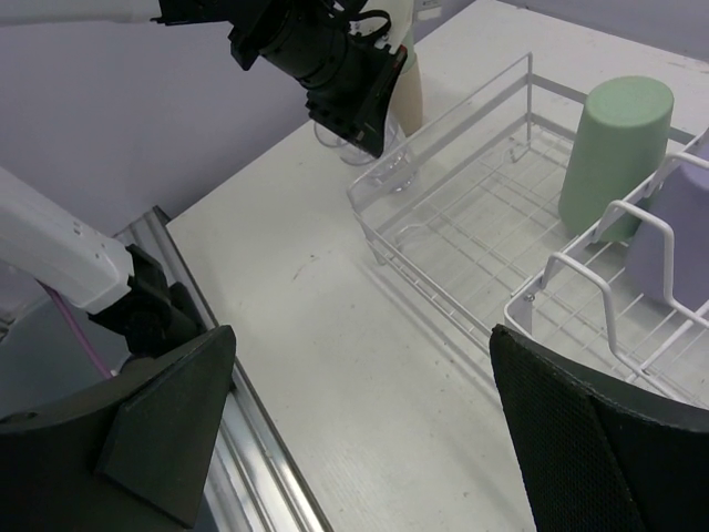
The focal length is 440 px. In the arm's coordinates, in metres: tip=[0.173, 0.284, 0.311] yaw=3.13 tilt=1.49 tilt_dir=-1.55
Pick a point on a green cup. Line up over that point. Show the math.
Green cup: at (615, 150)
Going straight down, the gripper lands at: (463, 478)
Offset right in the picture ≈ 0.164 m
Offset up in the picture ≈ 0.206 m
Picture right, in the arm's axes = (cos(yaw), sin(yaw)) = (cos(3.13), sin(3.13)) = (-1.000, 0.012)
Picture up, in the arm's axes = (-sin(yaw), cos(yaw)) = (-0.012, -1.000)
Move = offset right × picture right + offset up × picture up = 0.164 × (-1.000, 0.012) + 0.206 × (-0.012, -1.000) = (-0.166, -0.204) m
Goal = tip + move = (0.173, 0.284) + (-0.166, -0.204) = (0.007, 0.080) m
Distance to move = √((-0.166)² + (-0.204)²) = 0.263 m
Lined up before moving (within 0.02 m)? 0.263 ≥ 0.02, so no
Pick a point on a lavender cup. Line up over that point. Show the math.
Lavender cup: at (680, 237)
Going straight down, the gripper lands at: (463, 478)
Offset right in the picture ≈ 0.190 m
Offset up in the picture ≈ 0.133 m
Picture right, in the arm's axes = (cos(yaw), sin(yaw)) = (cos(3.13), sin(3.13)) = (-1.000, 0.012)
Picture up, in the arm's axes = (-sin(yaw), cos(yaw)) = (-0.012, -1.000)
Move = offset right × picture right + offset up × picture up = 0.190 × (-1.000, 0.012) + 0.133 × (-0.012, -1.000) = (-0.192, -0.131) m
Goal = tip + move = (0.173, 0.284) + (-0.192, -0.131) = (-0.019, 0.153) m
Distance to move = √((-0.192)² + (-0.131)²) = 0.232 m
Lined up before moving (within 0.02 m)? 0.232 ≥ 0.02, so no
